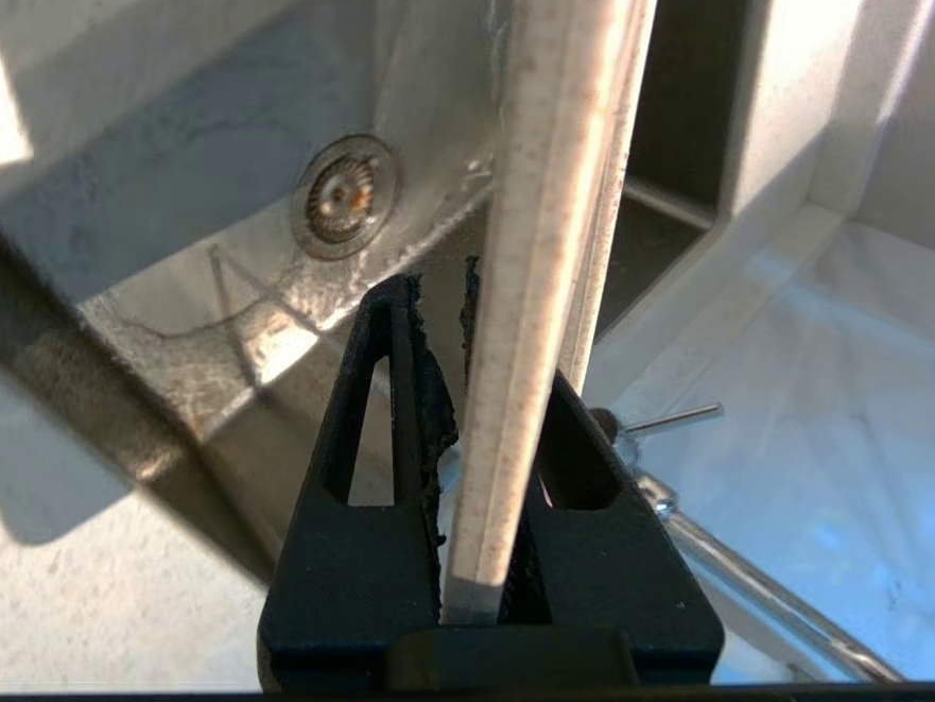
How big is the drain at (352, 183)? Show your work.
Real size ≈ 11.3 cm
Edge pixels: (309, 253), (378, 141)
Size in the image = √((378 − 309)² + (253 − 141)²) = 132 px
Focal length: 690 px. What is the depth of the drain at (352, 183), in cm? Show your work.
Depth = focal length × real size ÷ size in the image = 690 × 11.3 ÷ 132 = 59.1 cm
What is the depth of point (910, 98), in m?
0.615
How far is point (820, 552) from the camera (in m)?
0.543
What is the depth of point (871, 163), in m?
0.671
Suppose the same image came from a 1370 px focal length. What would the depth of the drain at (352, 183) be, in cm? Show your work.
Depth = focal length × real size ÷ size in the image = 1370 × 11.3 ÷ 132 = 117.3 cm
